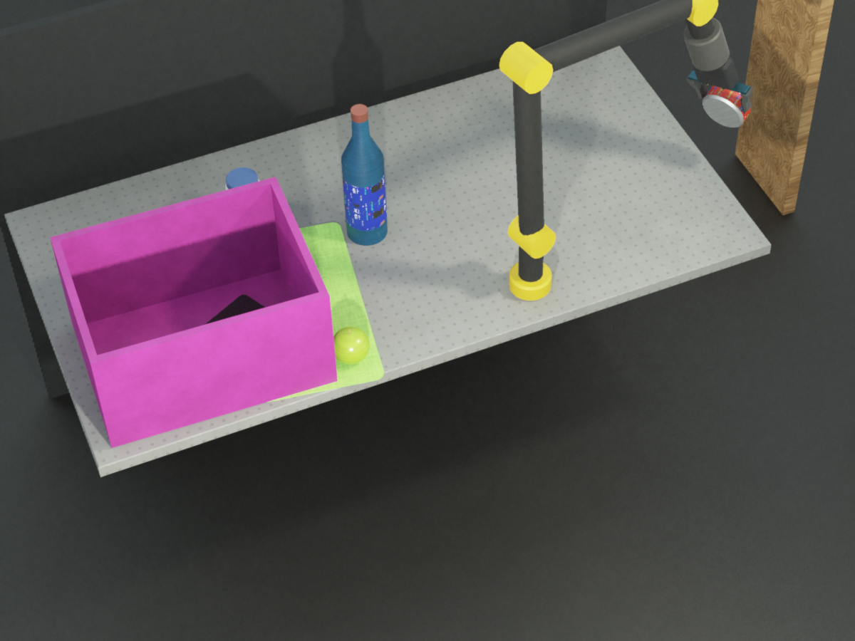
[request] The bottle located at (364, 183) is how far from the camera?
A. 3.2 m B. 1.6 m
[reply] A. 3.2 m
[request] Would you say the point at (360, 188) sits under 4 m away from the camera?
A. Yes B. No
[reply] A. Yes
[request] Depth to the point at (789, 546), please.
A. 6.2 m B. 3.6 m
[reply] B. 3.6 m
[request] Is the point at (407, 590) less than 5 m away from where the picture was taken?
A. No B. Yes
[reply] B. Yes
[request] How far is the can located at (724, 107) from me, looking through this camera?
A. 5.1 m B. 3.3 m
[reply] B. 3.3 m
